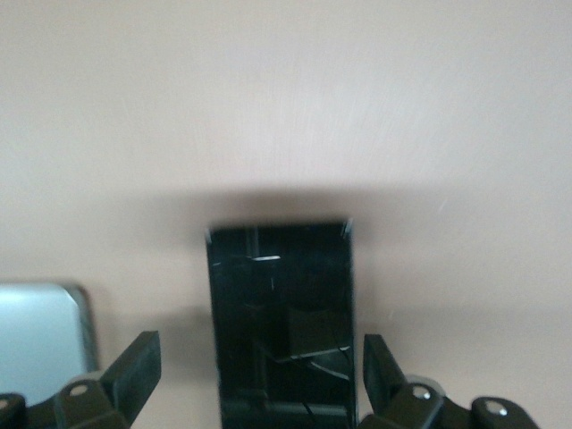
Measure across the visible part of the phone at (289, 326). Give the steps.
Actual size ≈ 6.6 cm
Endpoints: (215, 329), (353, 324)
Apparent size = √((353 − 215)² + (329 − 324)²) = 138 px
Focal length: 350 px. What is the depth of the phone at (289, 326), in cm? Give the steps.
Distance from the camera = focal length × actual size ÷ apparent size = 350 × 6.6 ÷ 138 = 16.7 cm
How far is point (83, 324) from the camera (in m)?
0.181
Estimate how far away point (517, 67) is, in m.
0.158
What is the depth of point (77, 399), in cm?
10.1
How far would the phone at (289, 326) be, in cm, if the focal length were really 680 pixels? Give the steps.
Distance from the camera = focal length × actual size ÷ apparent size = 680 × 6.6 ÷ 138 = 32.5 cm
